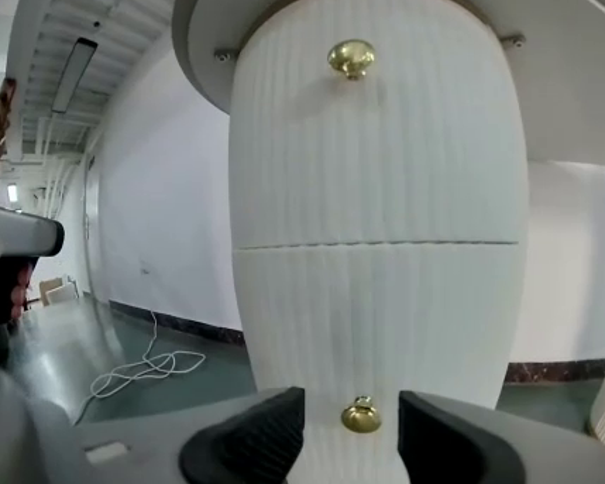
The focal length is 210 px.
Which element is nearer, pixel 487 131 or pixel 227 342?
pixel 487 131

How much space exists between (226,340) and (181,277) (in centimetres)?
45.1

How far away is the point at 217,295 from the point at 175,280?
385 mm

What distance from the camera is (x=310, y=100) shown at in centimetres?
13.4

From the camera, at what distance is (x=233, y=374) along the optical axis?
74.7cm

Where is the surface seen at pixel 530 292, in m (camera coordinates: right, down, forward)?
(0.676, 0.120, 0.399)

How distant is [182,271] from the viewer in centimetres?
116.2

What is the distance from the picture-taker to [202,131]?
41.64 inches

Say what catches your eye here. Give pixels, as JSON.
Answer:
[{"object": "brass knob", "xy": [351, 58]}]

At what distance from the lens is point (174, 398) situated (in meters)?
0.610

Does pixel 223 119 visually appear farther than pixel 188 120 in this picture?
No

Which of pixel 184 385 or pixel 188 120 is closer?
pixel 184 385

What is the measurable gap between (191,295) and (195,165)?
2.206 feet

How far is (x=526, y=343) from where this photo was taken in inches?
15.27

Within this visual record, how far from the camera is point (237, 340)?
96.8 centimetres

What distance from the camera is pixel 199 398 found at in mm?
613

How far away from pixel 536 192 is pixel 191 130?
4.952 feet

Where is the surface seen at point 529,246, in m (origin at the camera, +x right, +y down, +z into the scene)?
(0.650, -0.024, 0.411)
